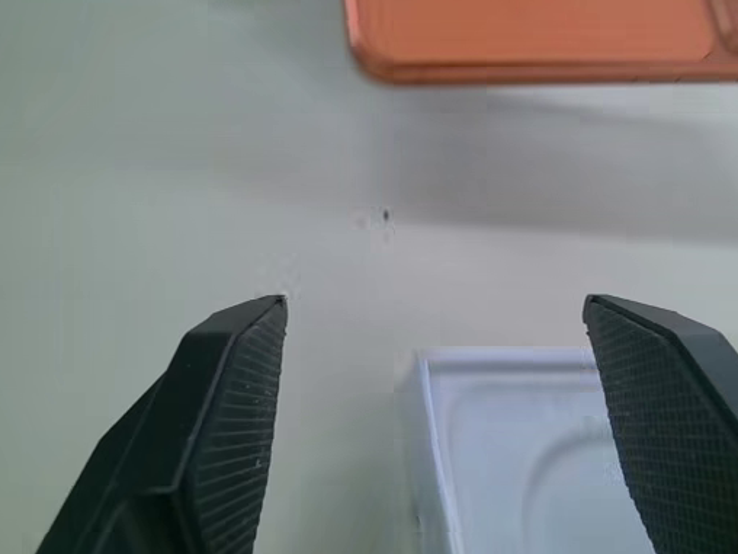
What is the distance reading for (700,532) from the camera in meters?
0.07

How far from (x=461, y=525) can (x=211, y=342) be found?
0.08 m

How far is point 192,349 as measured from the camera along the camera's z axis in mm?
73

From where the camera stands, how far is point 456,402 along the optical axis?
142mm

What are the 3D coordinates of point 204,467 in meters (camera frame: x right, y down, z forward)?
(-0.018, 0.021, 0.063)

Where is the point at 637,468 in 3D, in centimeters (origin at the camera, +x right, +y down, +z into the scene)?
(3.8, 2.7, 8.0)

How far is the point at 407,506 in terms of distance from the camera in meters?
0.13

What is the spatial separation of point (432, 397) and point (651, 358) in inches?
2.77

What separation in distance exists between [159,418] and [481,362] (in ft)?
0.32

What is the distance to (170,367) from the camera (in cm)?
7.1

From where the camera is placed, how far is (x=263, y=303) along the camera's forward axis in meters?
0.10

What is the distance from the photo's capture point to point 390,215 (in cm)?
18.6

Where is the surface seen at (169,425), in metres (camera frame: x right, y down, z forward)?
(-0.022, 0.016, 0.063)

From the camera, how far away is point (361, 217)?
18.4 centimetres

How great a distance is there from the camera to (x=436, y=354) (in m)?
0.14
